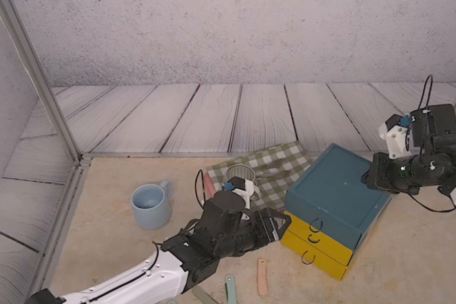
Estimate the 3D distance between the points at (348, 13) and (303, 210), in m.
0.504
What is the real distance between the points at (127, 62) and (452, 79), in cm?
90.4
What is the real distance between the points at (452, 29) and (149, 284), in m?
0.951
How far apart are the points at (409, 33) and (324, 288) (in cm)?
68.1
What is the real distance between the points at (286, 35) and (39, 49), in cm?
64.4
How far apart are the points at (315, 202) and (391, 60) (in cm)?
49.0
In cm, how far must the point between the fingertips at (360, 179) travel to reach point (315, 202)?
10.5
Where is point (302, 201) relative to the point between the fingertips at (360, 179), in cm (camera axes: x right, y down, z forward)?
-11.3, 4.8, 4.1
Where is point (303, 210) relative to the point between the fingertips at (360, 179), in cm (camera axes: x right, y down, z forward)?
-11.2, 6.7, 3.4
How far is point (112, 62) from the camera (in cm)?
102.5
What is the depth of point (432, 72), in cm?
105.5
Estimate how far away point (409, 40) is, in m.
0.981
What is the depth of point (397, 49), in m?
1.003
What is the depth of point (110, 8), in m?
0.920
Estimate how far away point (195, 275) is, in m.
0.596
